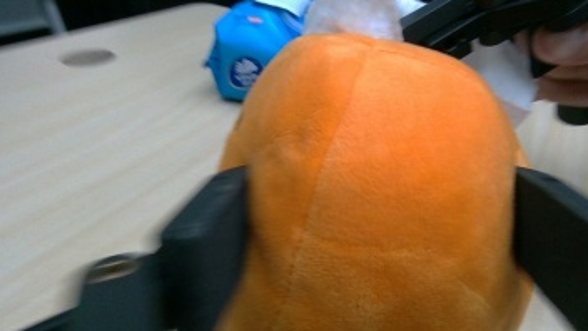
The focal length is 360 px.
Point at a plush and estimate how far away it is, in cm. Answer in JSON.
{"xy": [373, 139], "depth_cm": 7.5}
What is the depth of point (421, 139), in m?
0.076
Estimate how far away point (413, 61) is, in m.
0.082
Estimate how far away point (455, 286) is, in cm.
7.6
